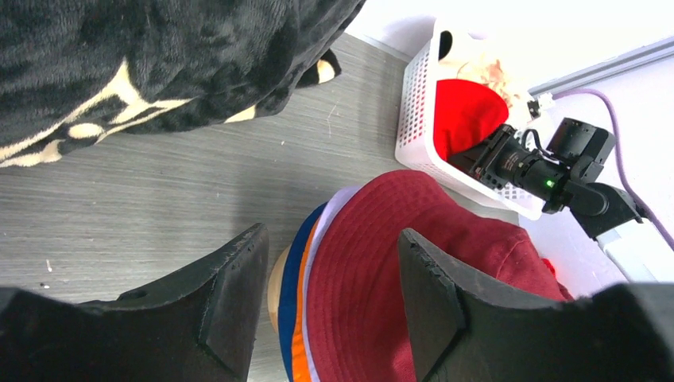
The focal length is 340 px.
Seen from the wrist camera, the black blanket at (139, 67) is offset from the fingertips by 0.108 m left.
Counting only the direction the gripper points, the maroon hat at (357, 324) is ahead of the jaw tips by 0.006 m.
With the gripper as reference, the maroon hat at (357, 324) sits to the right.
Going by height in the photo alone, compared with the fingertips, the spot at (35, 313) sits lower.
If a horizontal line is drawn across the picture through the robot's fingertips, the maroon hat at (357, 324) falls below it.
